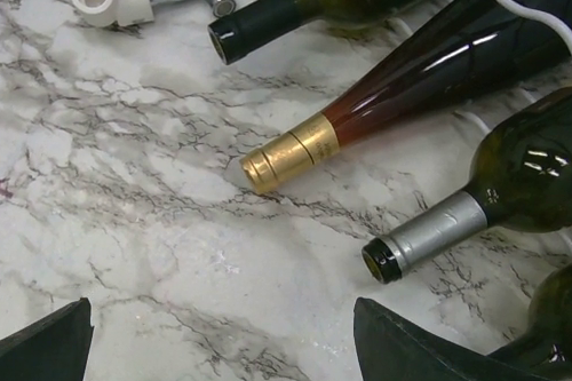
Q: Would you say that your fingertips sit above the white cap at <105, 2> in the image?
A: no
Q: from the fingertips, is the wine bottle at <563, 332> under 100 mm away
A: no
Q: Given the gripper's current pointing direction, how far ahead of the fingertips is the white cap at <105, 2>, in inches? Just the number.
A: 10.9
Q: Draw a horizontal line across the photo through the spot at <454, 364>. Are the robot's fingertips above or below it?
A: above
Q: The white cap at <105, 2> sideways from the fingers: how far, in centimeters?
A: 9.2 left
